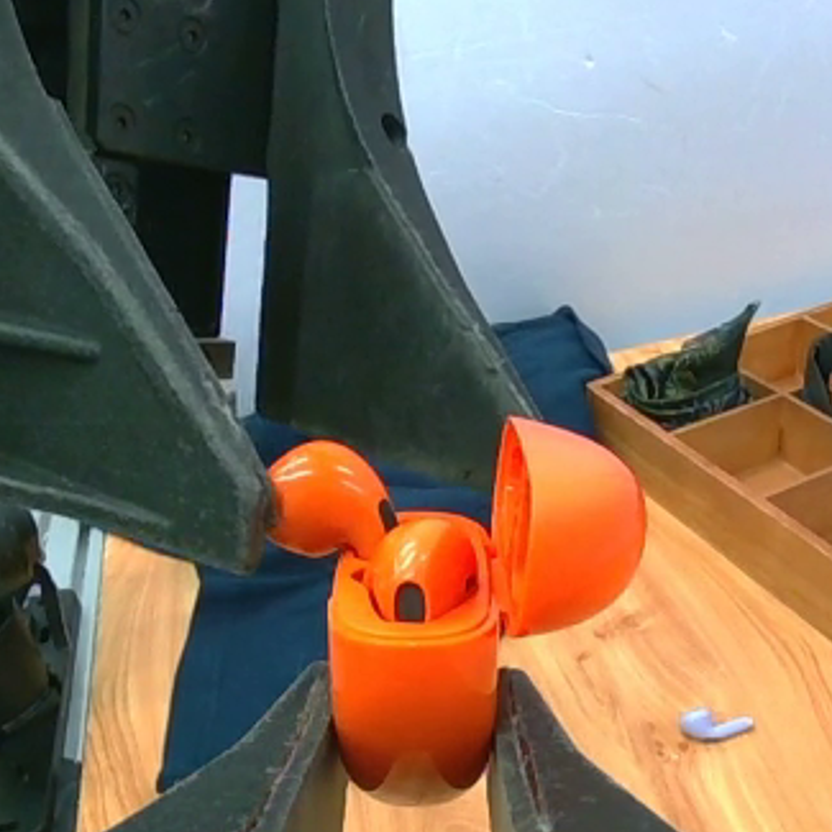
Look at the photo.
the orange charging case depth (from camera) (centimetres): 11
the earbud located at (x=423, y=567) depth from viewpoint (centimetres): 11
